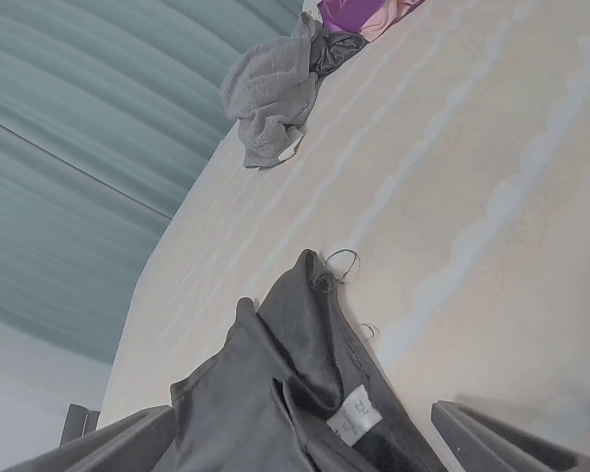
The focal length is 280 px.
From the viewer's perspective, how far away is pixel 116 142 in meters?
1.360

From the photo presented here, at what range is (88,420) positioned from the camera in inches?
63.79

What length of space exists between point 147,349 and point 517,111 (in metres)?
0.649

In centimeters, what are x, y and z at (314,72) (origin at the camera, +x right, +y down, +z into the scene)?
(3.1, -26.8, 43.3)

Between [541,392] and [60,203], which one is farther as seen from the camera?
[60,203]

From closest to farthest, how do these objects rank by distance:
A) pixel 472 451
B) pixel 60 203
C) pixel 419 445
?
pixel 472 451, pixel 419 445, pixel 60 203

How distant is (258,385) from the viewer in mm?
160

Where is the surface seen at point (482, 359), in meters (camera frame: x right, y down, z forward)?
(0.071, 0.045, 0.088)

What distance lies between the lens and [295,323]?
6.45 inches

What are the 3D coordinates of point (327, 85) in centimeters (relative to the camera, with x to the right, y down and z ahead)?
(4.9, -22.7, 40.2)

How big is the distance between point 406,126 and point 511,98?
0.078 m

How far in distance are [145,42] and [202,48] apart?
285 mm

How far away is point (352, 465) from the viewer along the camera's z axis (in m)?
0.085

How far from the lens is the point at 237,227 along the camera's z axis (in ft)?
1.262

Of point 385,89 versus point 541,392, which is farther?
point 385,89

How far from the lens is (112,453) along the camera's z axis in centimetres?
4.9

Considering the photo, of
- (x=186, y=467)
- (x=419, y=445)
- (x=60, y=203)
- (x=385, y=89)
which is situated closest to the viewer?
(x=419, y=445)

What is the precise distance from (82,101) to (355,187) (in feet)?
5.469

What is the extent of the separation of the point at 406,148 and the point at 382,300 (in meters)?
0.109

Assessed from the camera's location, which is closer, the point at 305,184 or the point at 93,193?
the point at 305,184

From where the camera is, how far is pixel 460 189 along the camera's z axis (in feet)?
0.442

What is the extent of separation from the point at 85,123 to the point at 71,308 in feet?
4.482

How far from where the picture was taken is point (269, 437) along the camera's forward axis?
0.428 ft
